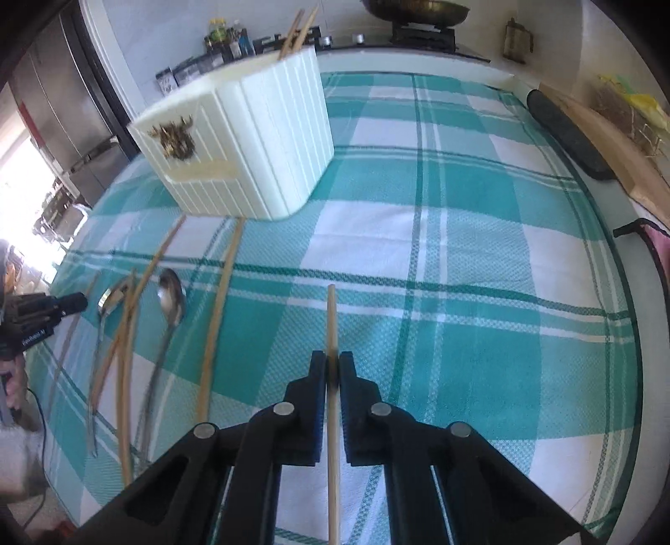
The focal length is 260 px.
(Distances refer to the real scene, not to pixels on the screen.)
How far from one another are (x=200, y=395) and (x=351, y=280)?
0.130 m

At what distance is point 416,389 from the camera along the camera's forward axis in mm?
133

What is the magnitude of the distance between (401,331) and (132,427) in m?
0.220

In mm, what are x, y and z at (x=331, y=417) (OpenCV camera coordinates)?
(0, 63, 116)

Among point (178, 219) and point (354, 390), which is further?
point (178, 219)

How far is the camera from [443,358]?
13.8 cm

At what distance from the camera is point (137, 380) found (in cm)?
15.8

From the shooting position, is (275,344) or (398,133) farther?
(398,133)

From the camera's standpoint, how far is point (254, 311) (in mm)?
173

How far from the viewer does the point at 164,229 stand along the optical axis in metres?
0.242

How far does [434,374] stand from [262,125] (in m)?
0.187

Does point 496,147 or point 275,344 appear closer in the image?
point 275,344

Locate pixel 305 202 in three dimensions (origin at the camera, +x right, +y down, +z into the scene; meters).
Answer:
(-0.023, -0.076, 0.216)

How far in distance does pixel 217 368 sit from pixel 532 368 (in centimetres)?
20.8

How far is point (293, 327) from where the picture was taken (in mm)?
163

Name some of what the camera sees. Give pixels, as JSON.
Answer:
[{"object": "dark board", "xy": [565, 134]}]

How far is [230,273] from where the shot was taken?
0.627 ft

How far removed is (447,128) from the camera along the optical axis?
25.9 centimetres
